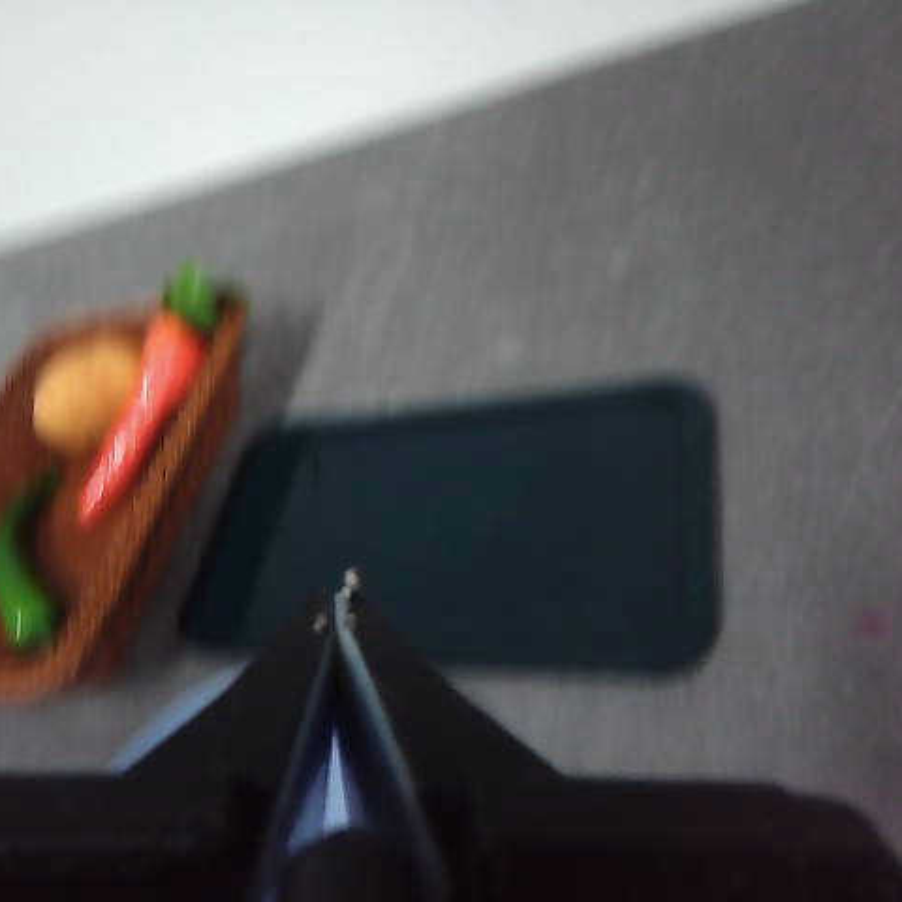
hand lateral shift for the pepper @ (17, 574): 187 millimeters left
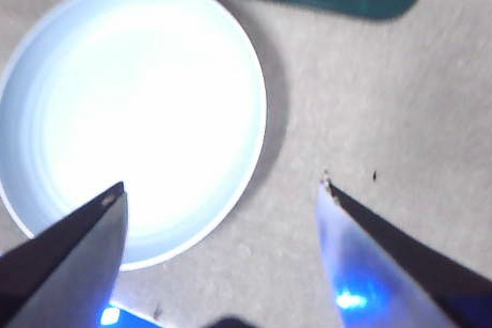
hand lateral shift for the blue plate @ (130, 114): 67 millimeters left
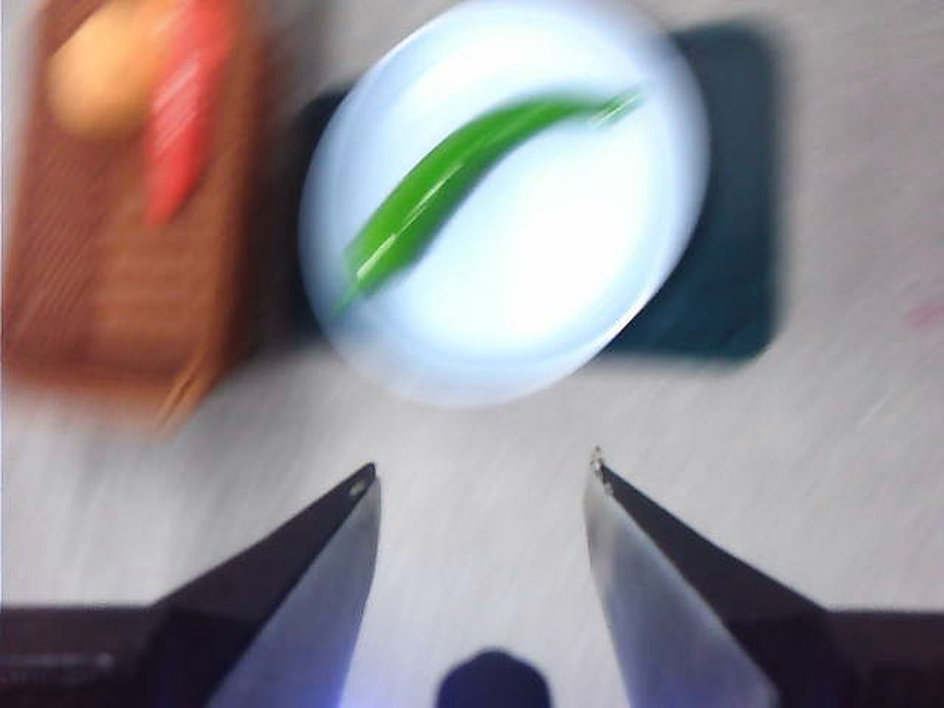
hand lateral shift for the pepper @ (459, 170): 12 millimeters left
